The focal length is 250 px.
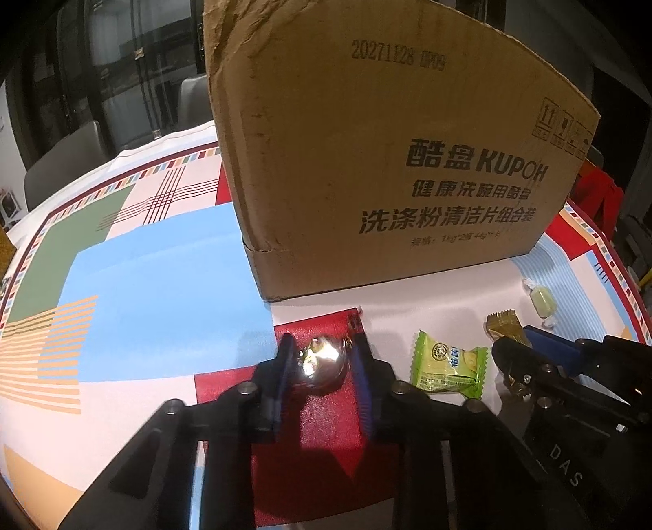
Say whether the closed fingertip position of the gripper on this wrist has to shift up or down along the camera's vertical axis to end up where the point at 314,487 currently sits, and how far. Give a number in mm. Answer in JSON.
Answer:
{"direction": "down", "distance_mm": 60}

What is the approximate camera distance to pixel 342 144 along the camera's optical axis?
0.075 metres

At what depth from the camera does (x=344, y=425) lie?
10.4 centimetres

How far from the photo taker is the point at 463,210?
0.367 feet

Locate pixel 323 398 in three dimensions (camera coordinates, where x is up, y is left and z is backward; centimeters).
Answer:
(-5.9, 0.0, -11.2)

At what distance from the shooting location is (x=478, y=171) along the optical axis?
3.61 inches

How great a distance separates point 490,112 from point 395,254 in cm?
8.7

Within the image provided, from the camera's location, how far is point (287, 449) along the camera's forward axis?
0.313 ft

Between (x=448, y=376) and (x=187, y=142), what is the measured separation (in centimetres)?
46.9

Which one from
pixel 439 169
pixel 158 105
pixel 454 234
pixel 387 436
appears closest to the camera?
pixel 387 436

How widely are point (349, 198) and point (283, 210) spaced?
0.026 m

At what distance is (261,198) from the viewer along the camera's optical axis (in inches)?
3.40

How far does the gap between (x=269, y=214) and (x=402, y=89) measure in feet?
0.219

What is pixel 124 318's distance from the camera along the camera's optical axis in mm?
133

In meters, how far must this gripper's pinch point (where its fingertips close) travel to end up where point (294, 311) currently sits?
0.024

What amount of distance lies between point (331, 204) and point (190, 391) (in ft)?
0.381

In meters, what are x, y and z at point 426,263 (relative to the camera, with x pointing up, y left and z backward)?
(0.008, -0.063, -0.145)

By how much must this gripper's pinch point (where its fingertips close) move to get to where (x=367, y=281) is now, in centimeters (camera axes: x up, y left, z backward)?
(3.2, -2.6, -1.6)

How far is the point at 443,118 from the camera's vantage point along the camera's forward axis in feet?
0.229

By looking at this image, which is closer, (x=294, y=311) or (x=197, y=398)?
(x=197, y=398)

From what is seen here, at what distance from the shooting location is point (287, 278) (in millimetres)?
127

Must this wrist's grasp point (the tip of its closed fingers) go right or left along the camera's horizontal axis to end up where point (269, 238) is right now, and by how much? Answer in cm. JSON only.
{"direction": "left", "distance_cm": 2.2}

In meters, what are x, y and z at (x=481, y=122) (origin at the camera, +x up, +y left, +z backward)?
(0.062, -0.063, -0.071)

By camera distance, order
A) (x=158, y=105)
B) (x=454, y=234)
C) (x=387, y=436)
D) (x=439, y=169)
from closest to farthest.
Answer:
(x=387, y=436)
(x=439, y=169)
(x=454, y=234)
(x=158, y=105)

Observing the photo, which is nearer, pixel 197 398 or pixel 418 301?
pixel 197 398

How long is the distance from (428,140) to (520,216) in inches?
4.01

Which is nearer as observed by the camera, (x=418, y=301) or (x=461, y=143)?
(x=461, y=143)
